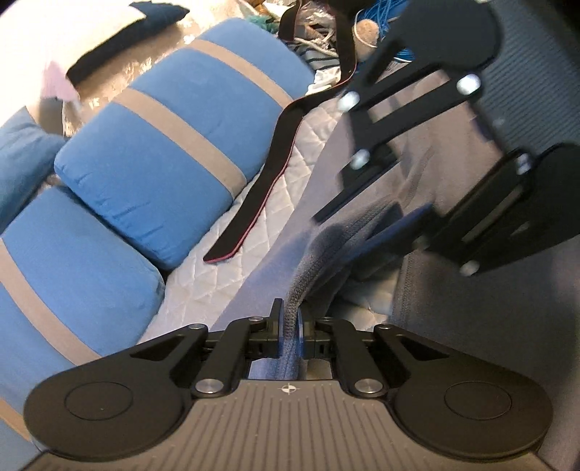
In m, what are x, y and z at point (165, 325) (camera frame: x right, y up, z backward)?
(-0.168, -0.111, -0.331)

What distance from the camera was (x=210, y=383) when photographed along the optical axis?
0.060 meters

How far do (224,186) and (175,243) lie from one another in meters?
0.128

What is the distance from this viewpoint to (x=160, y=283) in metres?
0.394

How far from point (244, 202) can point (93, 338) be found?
0.326 m

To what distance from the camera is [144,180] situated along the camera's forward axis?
38.8cm

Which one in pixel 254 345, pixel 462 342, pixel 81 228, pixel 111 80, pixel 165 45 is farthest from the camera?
pixel 165 45

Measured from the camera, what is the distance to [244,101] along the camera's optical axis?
0.476 meters

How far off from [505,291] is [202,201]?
428 millimetres

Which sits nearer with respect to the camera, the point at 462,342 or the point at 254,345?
the point at 254,345

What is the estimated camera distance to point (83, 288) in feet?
1.042

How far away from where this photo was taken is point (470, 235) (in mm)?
102

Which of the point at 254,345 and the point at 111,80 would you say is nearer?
the point at 254,345

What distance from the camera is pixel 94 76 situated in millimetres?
407

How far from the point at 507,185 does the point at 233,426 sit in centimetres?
12.3

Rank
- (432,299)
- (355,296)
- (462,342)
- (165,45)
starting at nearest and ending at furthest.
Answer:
(462,342) < (432,299) < (355,296) < (165,45)

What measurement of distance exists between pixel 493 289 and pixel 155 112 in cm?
52.5

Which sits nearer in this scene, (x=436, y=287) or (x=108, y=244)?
(x=436, y=287)

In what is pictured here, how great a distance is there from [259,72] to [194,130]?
213 millimetres

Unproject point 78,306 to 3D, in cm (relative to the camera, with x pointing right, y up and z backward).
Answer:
(-31.3, -9.2, -30.6)

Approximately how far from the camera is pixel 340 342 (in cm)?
8.6

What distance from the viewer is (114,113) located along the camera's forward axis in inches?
14.72

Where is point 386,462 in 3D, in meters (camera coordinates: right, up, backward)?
(0.017, -0.038, -0.033)
